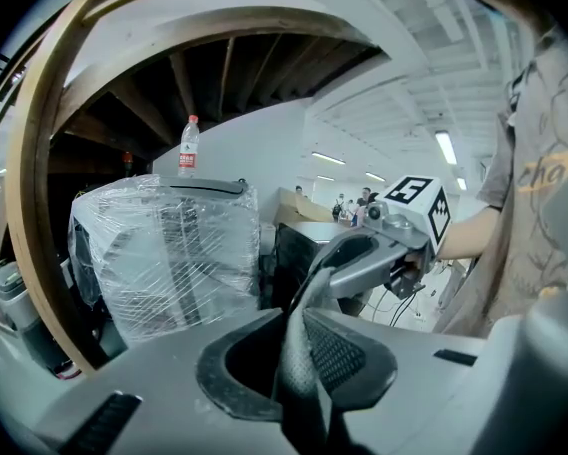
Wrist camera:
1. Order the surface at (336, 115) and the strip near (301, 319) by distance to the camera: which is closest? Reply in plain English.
The strip near (301, 319) is in front.
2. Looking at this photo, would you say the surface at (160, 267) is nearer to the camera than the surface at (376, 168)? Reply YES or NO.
YES
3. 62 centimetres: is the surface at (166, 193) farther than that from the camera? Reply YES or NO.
NO
